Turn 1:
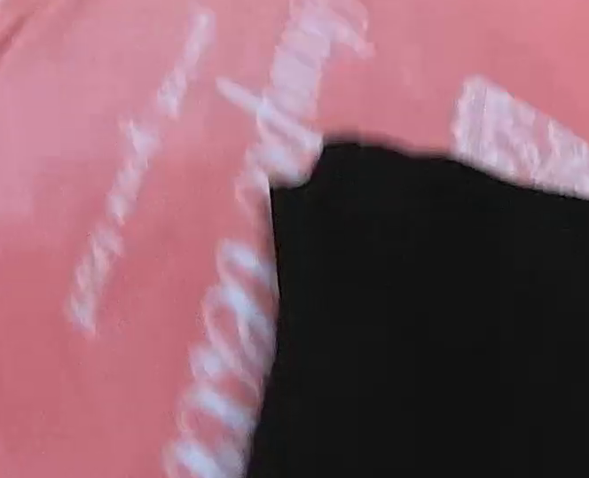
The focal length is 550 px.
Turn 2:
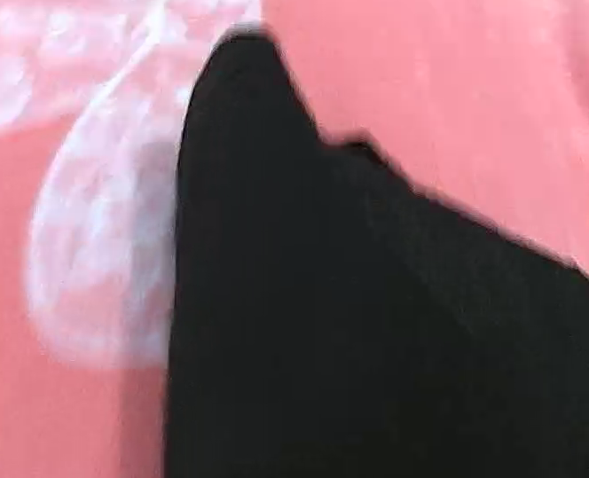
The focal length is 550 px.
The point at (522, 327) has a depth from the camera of 17.6cm.
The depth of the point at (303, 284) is 14.5cm.
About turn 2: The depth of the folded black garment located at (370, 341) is 14.5cm.
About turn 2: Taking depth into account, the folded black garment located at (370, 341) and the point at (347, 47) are 14.5cm apart.
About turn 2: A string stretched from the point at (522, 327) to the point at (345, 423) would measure 8.1cm.
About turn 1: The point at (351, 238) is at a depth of 20.5cm.
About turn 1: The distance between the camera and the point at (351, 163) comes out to 23.0cm.
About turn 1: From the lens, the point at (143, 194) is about 21.0cm away.
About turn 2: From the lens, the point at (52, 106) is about 15.8cm away.
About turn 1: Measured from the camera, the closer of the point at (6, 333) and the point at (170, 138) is the point at (6, 333).
